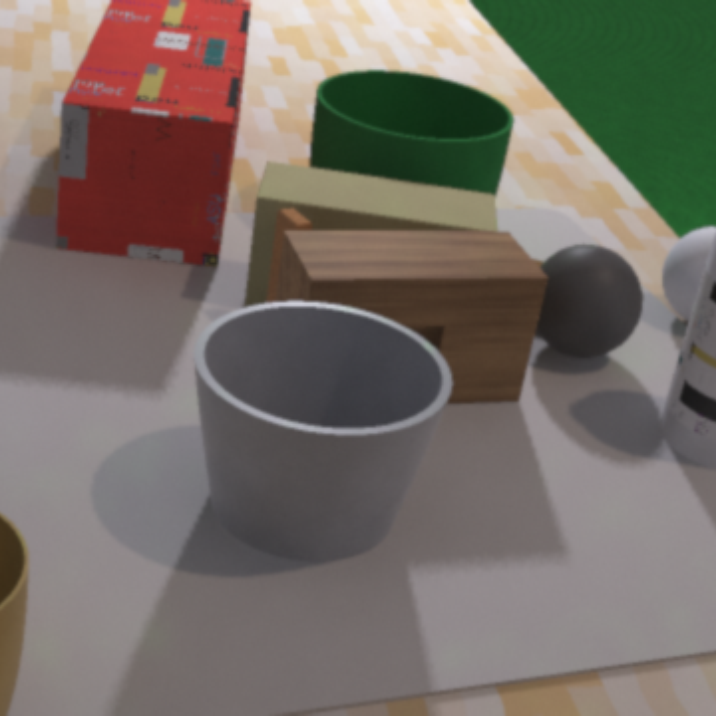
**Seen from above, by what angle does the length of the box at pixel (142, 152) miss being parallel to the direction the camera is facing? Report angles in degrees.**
about 6 degrees

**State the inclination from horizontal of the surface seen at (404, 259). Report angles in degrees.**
about 0 degrees

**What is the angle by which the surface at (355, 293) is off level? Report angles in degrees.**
about 90 degrees

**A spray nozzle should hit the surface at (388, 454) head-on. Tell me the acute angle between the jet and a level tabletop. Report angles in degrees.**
about 9 degrees

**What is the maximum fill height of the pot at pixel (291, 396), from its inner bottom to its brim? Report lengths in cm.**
about 7 cm

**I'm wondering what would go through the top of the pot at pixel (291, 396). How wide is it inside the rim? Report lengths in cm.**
about 10 cm

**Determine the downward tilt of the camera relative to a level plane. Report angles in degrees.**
about 29 degrees

